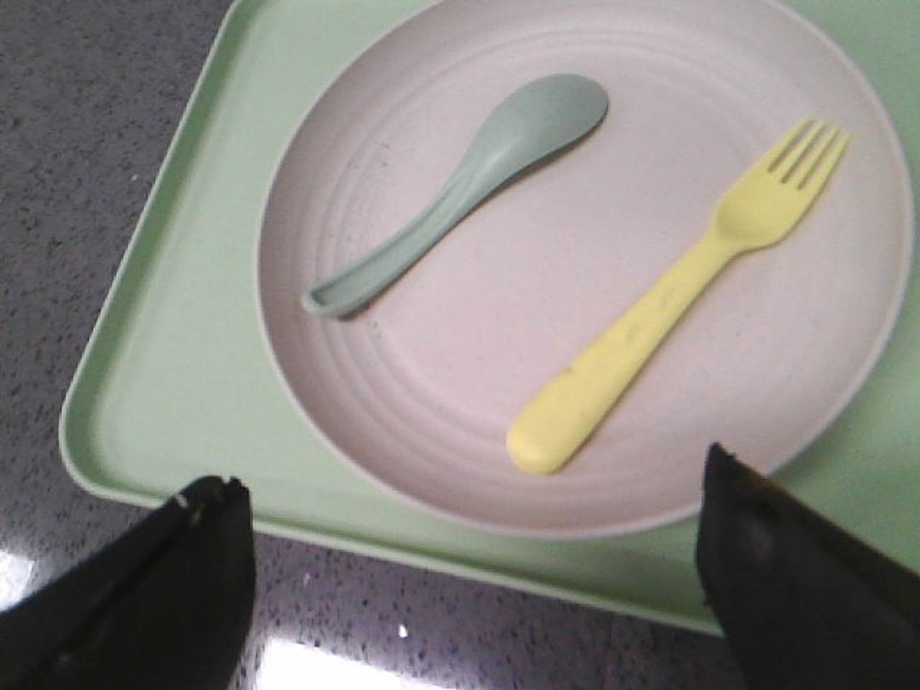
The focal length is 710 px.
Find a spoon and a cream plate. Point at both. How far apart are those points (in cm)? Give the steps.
Spoon: at (557, 108), depth ≈ 28.2 cm
Cream plate: at (413, 387), depth ≈ 26.5 cm
Gap in the image plane ≈ 12.3 cm
Depth gap = 28.2 - 26.5 = 1.7 cm
Total distance = sqrt(gap in the image plane^2 + depth gap^2) = sqrt(12.3^2 + 1.7^2) = 12.4 cm
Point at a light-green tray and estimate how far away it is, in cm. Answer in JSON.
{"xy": [177, 398], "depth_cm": 29.3}
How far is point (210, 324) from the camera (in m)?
0.304
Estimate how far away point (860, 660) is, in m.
0.072
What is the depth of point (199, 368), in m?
0.296
